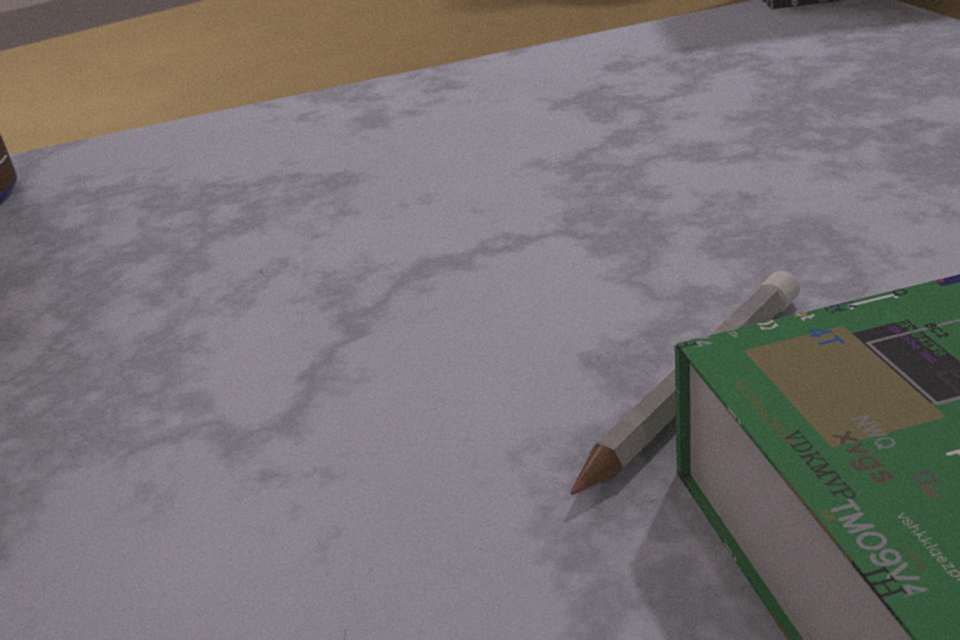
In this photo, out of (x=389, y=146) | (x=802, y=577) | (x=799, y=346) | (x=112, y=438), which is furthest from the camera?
(x=389, y=146)

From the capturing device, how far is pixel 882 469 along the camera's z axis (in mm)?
148

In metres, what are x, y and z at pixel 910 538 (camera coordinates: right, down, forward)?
(0.060, 0.031, 0.135)

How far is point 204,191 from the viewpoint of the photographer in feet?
1.184

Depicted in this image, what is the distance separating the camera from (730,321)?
0.232m

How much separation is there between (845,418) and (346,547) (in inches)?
3.85

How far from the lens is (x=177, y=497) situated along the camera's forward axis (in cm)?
21.3

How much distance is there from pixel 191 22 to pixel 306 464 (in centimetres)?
46.1

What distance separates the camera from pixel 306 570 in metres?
0.190

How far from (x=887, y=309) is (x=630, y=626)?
3.02 inches

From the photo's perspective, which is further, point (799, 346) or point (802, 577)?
point (799, 346)

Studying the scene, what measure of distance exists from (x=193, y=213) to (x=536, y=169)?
0.123 metres

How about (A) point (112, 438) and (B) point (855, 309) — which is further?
(A) point (112, 438)

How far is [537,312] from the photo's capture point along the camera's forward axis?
0.261m

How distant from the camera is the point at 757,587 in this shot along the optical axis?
0.563 feet

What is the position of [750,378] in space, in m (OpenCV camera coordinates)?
(0.048, 0.010, 0.171)

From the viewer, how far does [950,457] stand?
148 millimetres
